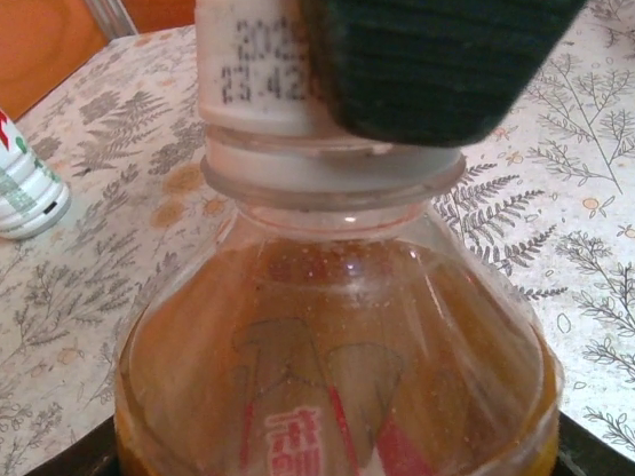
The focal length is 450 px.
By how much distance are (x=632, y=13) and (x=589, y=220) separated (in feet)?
0.845

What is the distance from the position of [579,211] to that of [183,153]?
312mm

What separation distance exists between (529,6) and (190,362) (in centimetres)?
6.4

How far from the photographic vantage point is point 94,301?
29.6 cm

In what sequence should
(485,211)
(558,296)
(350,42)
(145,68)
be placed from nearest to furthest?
(350,42) → (558,296) → (485,211) → (145,68)

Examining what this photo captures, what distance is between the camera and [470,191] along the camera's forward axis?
0.276 m

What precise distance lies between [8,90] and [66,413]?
0.536m

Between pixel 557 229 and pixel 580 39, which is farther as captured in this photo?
pixel 580 39

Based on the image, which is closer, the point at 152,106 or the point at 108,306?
the point at 108,306

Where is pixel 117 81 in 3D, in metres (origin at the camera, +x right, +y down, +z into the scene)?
(-0.254, -0.198, 0.567)

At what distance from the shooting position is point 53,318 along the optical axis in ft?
0.965

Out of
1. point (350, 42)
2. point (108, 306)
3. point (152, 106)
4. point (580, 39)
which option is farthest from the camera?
point (152, 106)

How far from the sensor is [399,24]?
0.144 ft

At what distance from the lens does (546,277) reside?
0.222m

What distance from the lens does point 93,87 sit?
572mm

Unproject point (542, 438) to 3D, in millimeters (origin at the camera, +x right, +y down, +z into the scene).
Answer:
(33, 29, 63)

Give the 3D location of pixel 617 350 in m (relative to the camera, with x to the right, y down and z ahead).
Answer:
(0.130, 0.049, 0.188)

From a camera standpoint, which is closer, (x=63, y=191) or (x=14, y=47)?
(x=63, y=191)

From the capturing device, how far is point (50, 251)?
0.348 meters

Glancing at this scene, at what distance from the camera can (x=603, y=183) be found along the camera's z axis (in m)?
0.253

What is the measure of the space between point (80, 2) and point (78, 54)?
8.1cm

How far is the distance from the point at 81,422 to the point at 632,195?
0.322 m

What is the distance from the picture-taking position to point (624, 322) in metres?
0.196
